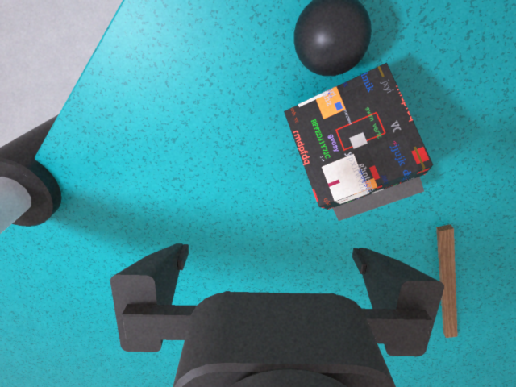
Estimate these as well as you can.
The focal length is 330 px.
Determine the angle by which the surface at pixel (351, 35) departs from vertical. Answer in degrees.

68

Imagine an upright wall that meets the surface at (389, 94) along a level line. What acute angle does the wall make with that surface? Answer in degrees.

50

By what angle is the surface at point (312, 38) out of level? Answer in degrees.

35

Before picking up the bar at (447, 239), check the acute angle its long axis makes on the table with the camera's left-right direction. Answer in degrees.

72

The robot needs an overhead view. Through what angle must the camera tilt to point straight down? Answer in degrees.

32

